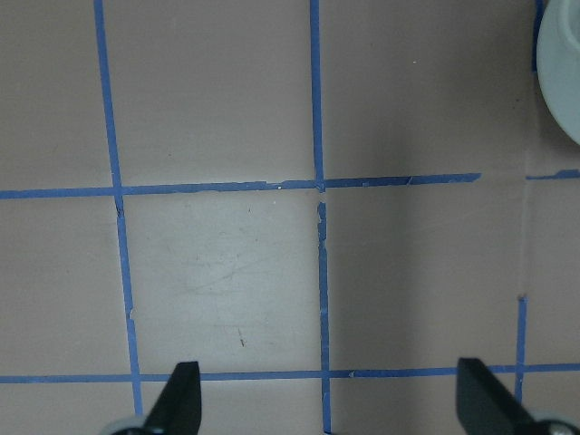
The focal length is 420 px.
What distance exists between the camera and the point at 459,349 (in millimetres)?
517

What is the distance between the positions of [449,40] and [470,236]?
223 mm

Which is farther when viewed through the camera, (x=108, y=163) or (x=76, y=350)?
(x=76, y=350)

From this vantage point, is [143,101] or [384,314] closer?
[143,101]

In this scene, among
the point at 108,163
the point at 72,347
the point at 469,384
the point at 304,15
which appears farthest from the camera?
the point at 72,347

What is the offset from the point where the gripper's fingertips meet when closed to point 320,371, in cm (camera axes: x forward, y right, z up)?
(36.6, 2.1, -13.5)

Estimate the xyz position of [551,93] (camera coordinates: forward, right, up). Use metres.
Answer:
(0.445, 0.274, 0.131)

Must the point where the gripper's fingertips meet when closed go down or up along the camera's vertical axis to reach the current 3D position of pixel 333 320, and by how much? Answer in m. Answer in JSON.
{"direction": "down", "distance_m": 0.069}

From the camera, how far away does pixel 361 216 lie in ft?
1.620

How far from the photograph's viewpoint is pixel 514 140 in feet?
1.560

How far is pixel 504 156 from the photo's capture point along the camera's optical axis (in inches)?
18.85

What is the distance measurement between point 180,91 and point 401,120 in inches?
9.96

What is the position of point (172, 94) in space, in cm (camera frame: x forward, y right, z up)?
(47.7, -13.8, 13.9)

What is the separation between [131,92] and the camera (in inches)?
18.81

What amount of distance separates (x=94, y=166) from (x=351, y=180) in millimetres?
301

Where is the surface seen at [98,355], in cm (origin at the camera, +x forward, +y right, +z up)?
(53.0, -24.8, -17.6)

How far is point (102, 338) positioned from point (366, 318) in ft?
1.084

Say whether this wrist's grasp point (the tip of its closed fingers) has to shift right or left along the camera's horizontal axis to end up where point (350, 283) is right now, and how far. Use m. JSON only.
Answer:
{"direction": "right", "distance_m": 0.056}

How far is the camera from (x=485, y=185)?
1.590 ft

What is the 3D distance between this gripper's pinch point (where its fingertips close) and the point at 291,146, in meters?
0.352

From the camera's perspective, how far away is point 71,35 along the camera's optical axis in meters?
0.469

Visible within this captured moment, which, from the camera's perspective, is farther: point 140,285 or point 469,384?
point 140,285

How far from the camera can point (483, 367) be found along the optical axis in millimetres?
135

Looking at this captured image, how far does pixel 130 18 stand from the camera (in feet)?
1.524

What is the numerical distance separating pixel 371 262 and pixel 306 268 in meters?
0.077

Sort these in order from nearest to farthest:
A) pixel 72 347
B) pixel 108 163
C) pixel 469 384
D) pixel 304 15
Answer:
pixel 469 384 → pixel 304 15 → pixel 108 163 → pixel 72 347

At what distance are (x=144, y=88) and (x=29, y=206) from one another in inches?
7.89
